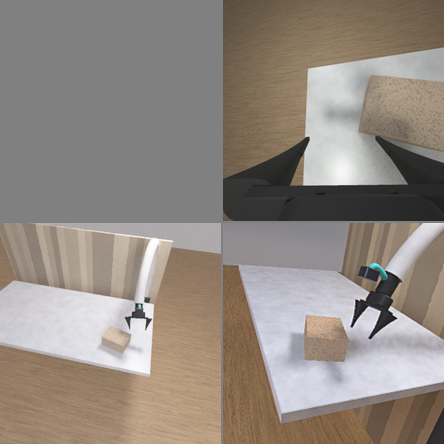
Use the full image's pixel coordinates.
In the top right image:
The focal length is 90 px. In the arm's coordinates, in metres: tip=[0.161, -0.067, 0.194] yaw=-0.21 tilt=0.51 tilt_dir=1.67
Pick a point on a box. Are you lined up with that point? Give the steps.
Box: at (404, 111)
Going straight down, the gripper lands at: (345, 135)
Gap right in the image ≈ 0.094 m
Gap up in the image ≈ 0.037 m
Image right, in the arm's axes = (cos(yaw), sin(yaw)) = (cos(-0.21), sin(-0.21)) = (0.978, -0.208)
Image up, in the arm's axes = (-sin(yaw), cos(yaw)) = (0.208, 0.978)
Move = gap right × image right + gap up × image up = 0.094 × (0.978, -0.208) + 0.037 × (0.208, 0.978) = (0.100, 0.017) m
New position = tip + move = (0.161, -0.067) + (0.100, 0.017) = (0.261, -0.050) m
Length of the move = √(0.100² + 0.017²) = 0.101 m
Lined up (within 0.02 m)? 0.101 ≥ 0.02, so no
